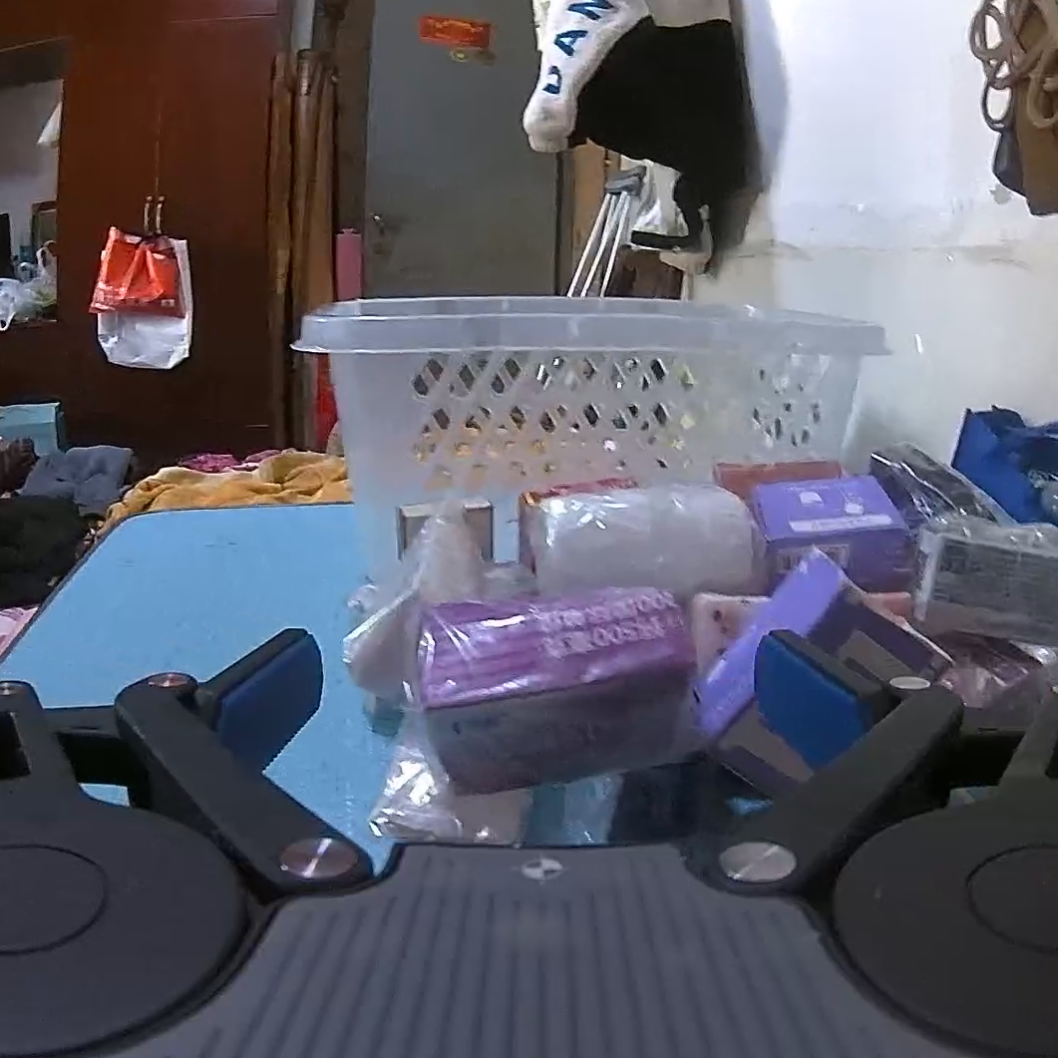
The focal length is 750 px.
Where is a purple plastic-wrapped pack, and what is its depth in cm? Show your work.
Position in the image: (543, 691)
Edges: (422, 702), (691, 678)
Apparent span = √((691 - 422)² + (702 - 678)²) = 270 px
True span ≈ 5.9 cm
Distance from the camera = focal length · true span / apparent span = 750 · 5.9 / 270 = 16.4 cm
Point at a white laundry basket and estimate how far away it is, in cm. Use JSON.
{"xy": [494, 398], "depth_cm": 31.4}
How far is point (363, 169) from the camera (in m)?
2.569
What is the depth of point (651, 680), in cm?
15.5
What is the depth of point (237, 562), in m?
0.370
